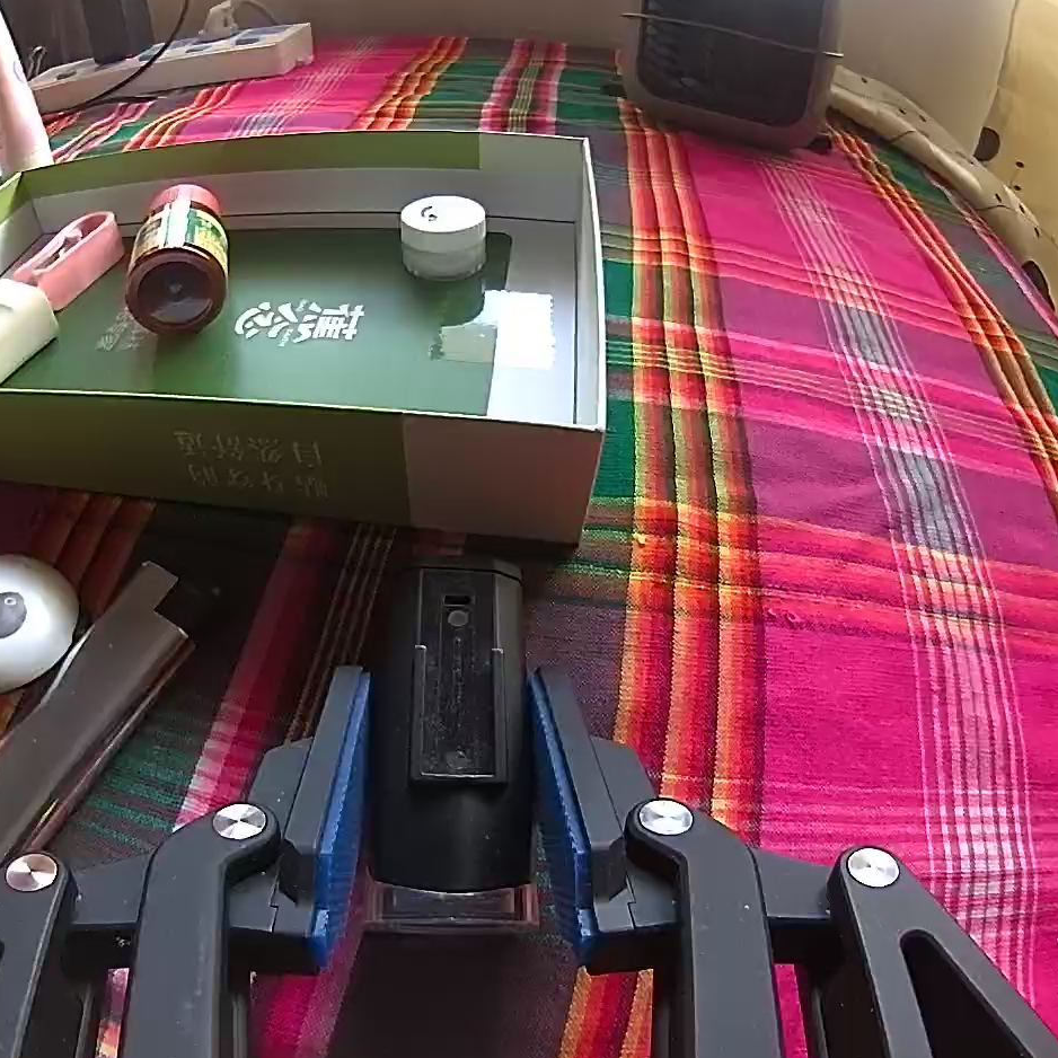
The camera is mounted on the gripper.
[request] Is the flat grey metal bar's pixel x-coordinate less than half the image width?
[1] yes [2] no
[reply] [1]
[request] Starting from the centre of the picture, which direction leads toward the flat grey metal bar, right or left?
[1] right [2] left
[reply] [2]
